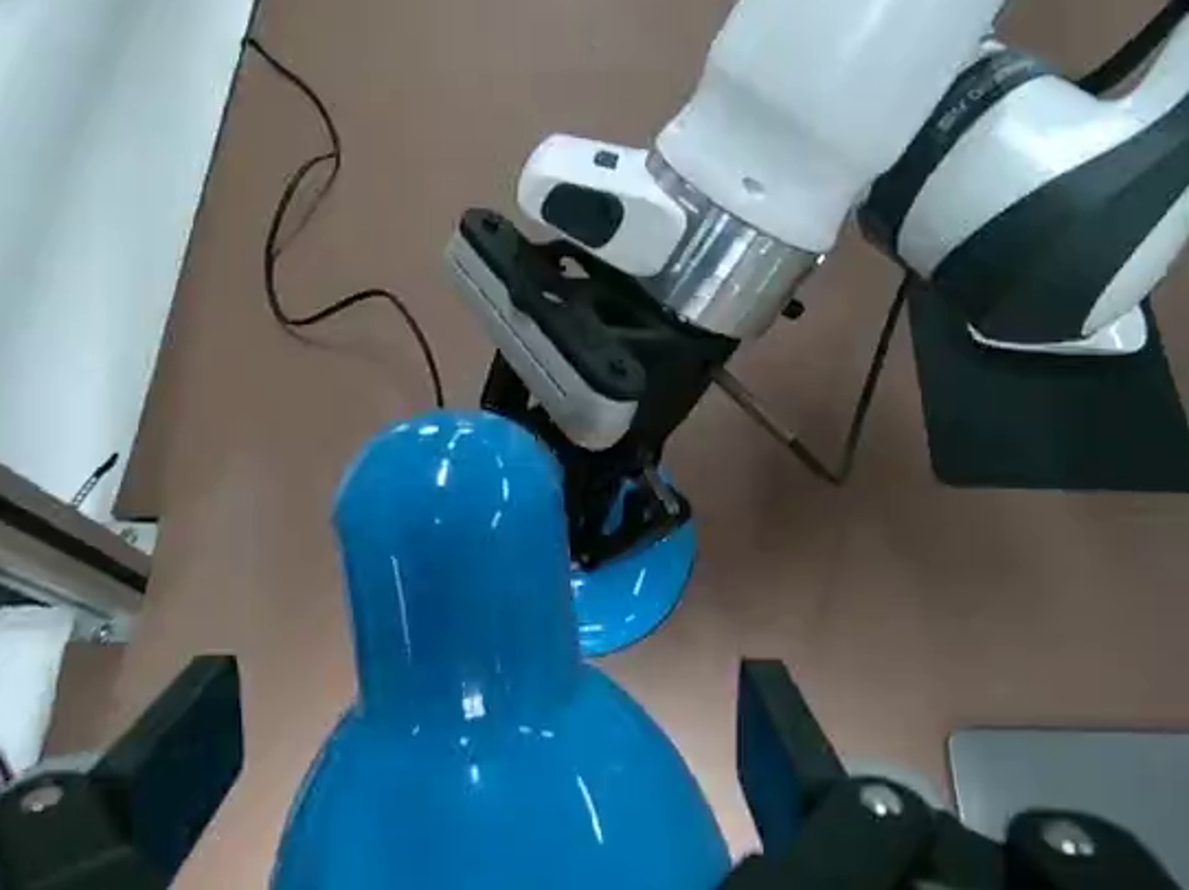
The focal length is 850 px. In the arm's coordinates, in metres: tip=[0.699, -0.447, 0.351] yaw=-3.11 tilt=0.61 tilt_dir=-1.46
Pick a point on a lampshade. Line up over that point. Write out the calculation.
Lampshade: at (494, 735)
Where the gripper would land: (494, 671)
Error right in the picture ≈ 0.001 m
Error up in the picture ≈ -0.011 m
Picture right, in the arm's axes = (cos(yaw), sin(yaw)) = (cos(-3.11), sin(-3.11)) = (-1.000, -0.032)
Picture up, in the arm's axes = (-sin(yaw), cos(yaw)) = (0.032, -1.000)
Move = error right × picture right + error up × picture up = 0.001 × (-1.000, -0.032) + (-0.011) × (0.032, -1.000) = (-0.001, 0.011) m
Target = tip + move = (0.699, -0.447) + (-0.001, 0.011) = (0.698, -0.436) m
Length of the move = √((-0.001)² + 0.011²) = 0.011 m
Already lined up (within 0.02 m)? 0.011 < 0.02, so yes
